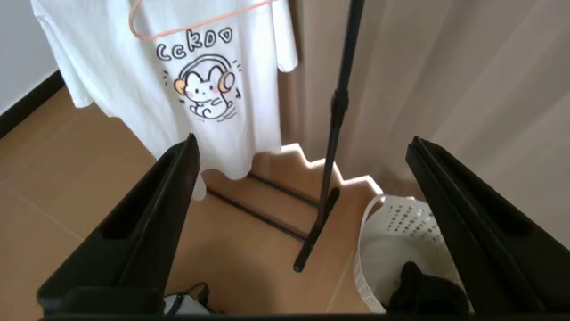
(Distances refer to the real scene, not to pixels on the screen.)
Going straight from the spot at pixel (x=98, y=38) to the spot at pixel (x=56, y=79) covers 164.7 cm.
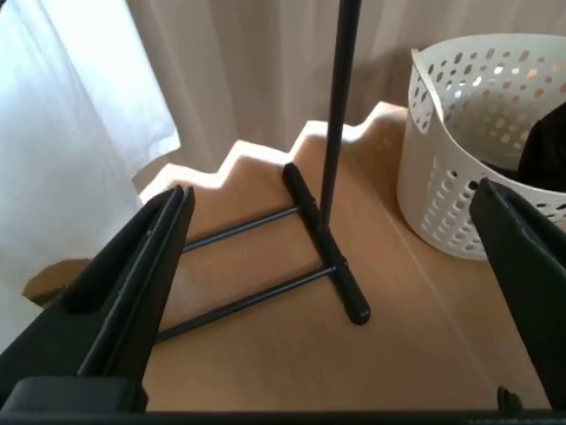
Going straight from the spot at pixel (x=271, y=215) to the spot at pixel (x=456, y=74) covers 50.0 cm.
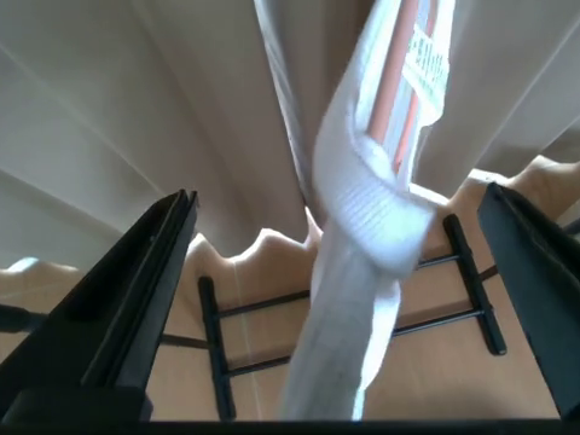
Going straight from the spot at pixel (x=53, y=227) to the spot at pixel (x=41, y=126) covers 41.6 cm.
